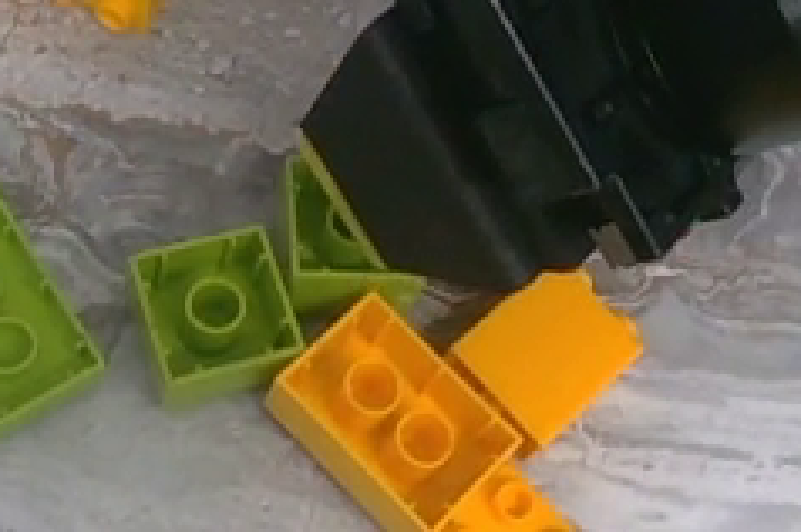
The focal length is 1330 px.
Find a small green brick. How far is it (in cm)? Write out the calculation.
Position in the image: (223, 331)
Endpoints: (200, 242), (237, 388)
Size in pixels = √((237 − 200)² + (388 − 242)²) = 151 px
Actual size ≈ 3.5 cm
Distance from the camera = focal length × actual size ÷ size in pixels = 1330 × 3.5 ÷ 151 = 30.8 cm
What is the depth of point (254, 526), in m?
0.296
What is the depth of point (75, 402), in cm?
29.9
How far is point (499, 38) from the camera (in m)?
0.221
